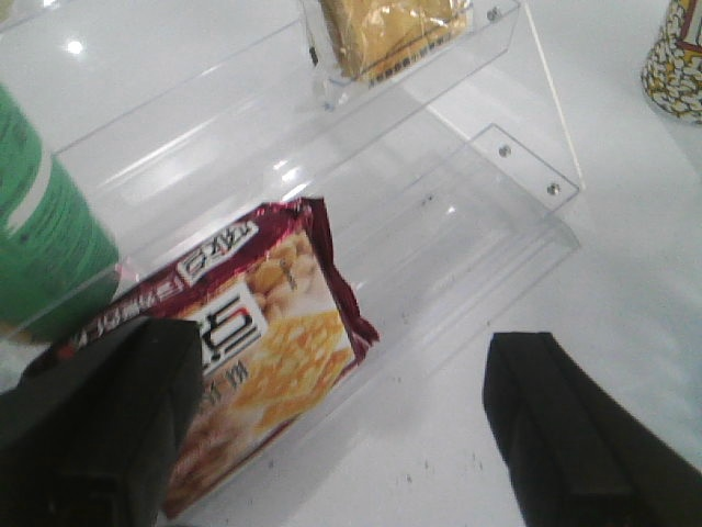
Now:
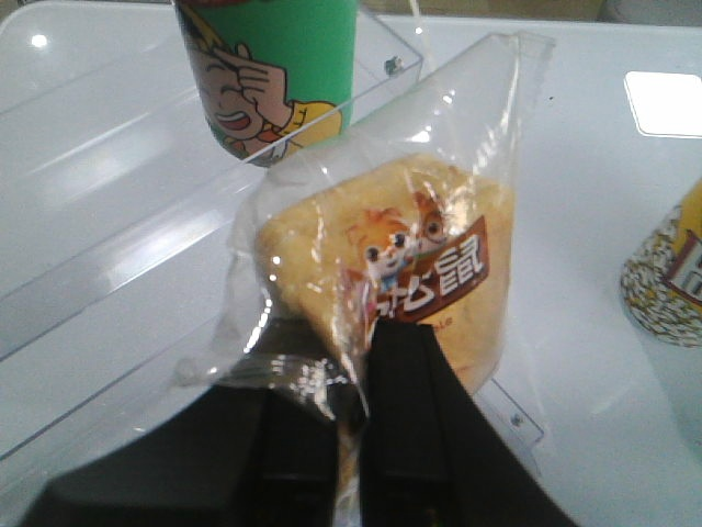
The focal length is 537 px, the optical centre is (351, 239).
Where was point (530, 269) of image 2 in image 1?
[553, 75]
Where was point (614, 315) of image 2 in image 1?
[637, 105]
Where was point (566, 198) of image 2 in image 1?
[586, 18]
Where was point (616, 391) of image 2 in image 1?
[642, 162]
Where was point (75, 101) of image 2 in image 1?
out of view
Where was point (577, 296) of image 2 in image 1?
[600, 93]
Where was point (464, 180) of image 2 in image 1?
out of view
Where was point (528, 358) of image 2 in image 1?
[554, 142]
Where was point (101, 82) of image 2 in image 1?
out of view
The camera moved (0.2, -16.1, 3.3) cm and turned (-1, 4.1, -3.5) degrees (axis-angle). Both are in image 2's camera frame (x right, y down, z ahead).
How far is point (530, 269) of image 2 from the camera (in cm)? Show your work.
Match in image 1: (553, 75)
Lens distortion: small
Corrected for the turn = (553, 75) rotated by (1, -4.1, 3.5) degrees = (521, 80)
Shift in y = 80 - 269 = -189 px
Pixels from centre = 80 - 239 = -159 px
Depth = (focal length * move down - pixels from centre * move ahead) / shift = (537 * (-16.1) - (-159) * 3.3) / (-189) = (-8645.7 - (-524.7)) / (-189) = -8121 / (-189) = 43.0 cm
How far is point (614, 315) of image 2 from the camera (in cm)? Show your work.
Match in image 1: (637, 105)
Lens distortion: small
Corrected for the turn = (637, 105) rotated by (1, -4.1, 3.5) degrees = (598, 116)
Shift in y = 116 - 315 = -199 px
Pixels from centre = 116 - 239 = -123 px
Depth = (focal length * move down - pixels from centre * move ahead) / shift = (537 * (-16.1) - (-123) * 3.3) / (-199) = (-8645.7 - (-405.9)) / (-199) = -8239.8 / (-199) = 41.4 cm
